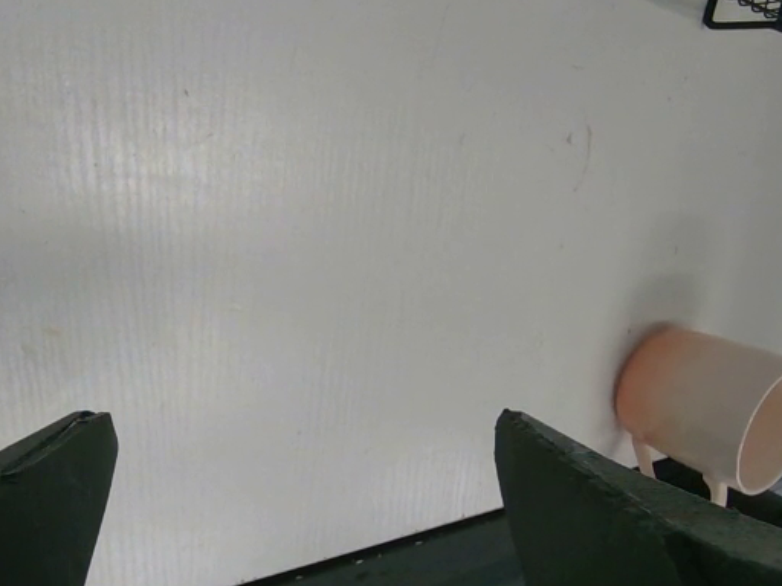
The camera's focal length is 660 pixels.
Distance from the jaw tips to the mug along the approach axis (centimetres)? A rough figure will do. 15
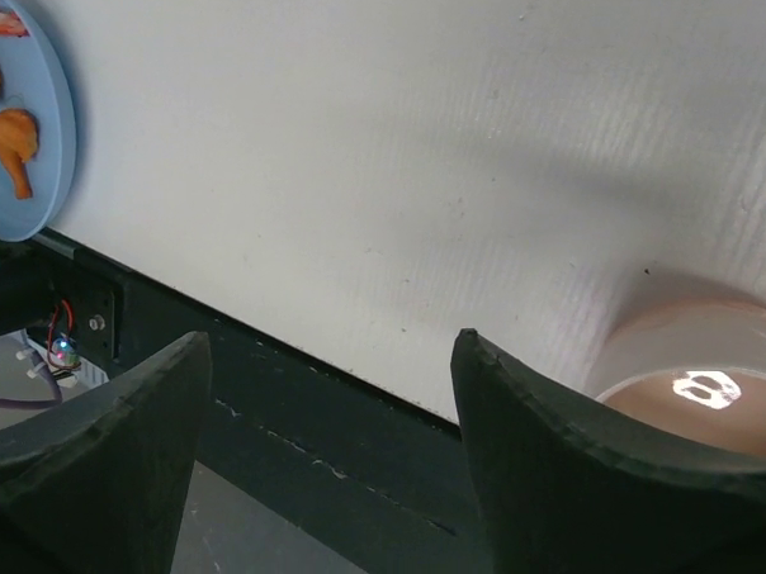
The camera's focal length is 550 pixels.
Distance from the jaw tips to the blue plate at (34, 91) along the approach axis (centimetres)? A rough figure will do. 31
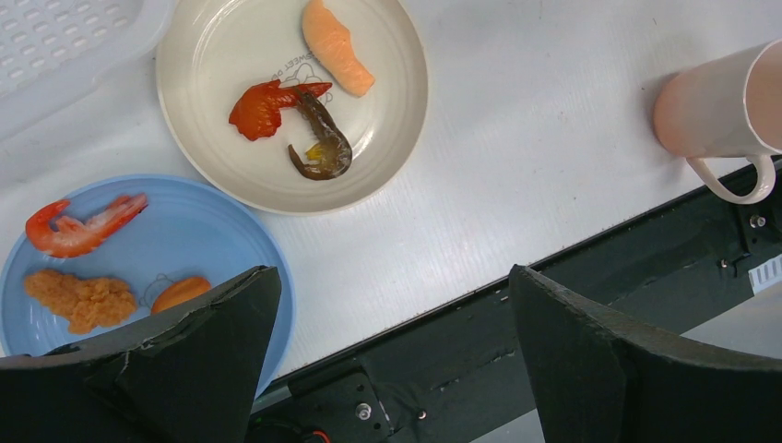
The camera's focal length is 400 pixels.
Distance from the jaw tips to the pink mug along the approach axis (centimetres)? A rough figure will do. 20
